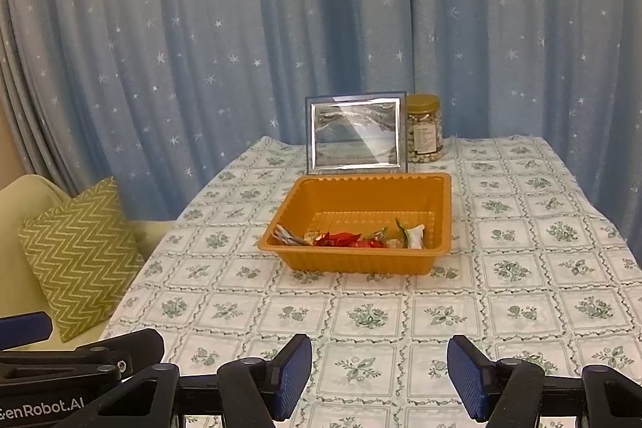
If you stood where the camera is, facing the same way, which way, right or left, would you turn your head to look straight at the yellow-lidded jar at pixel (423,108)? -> right
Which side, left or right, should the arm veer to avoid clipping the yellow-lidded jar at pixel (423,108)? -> left
